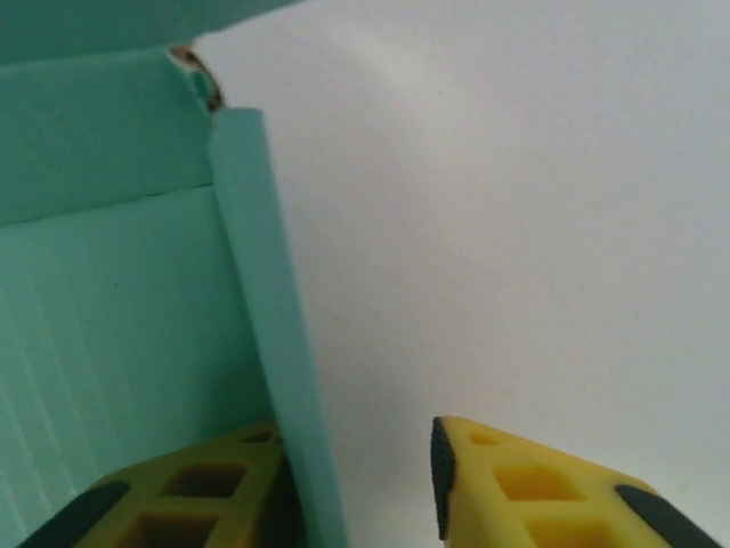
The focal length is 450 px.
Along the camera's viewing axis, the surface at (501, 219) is 103 millimeters out.
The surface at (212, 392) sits 85 millimeters from the camera.
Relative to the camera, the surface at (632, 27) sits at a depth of 109 millimeters.
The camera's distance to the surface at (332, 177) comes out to 93 millimeters.
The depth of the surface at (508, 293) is 105 millimeters.
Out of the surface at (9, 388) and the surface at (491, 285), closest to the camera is the surface at (9, 388).
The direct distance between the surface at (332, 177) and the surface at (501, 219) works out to 40 millimeters.
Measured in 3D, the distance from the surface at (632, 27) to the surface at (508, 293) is 73 millimeters.
